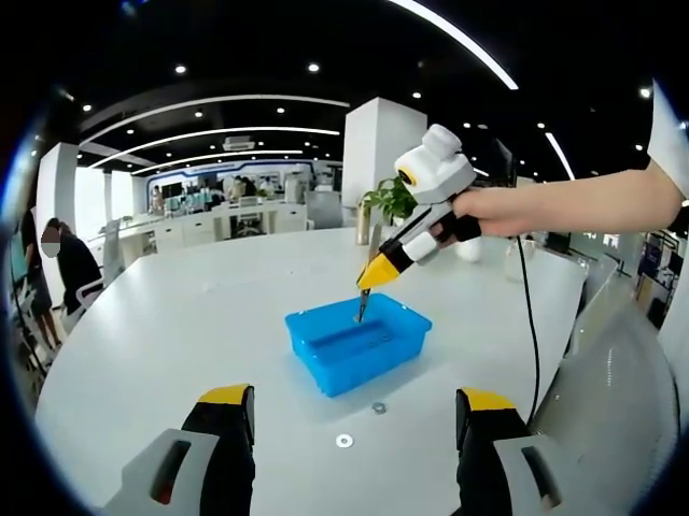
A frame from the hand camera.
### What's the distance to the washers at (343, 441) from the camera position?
The camera is 18.3 cm from the washers at (343, 441).

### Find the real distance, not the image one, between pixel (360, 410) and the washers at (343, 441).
Around 4.5 cm.

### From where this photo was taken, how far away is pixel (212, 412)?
Looks like 6.8 cm.

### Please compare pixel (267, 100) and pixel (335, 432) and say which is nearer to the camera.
It's pixel (335, 432).

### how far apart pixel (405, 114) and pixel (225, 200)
They're about 395.3 cm apart.

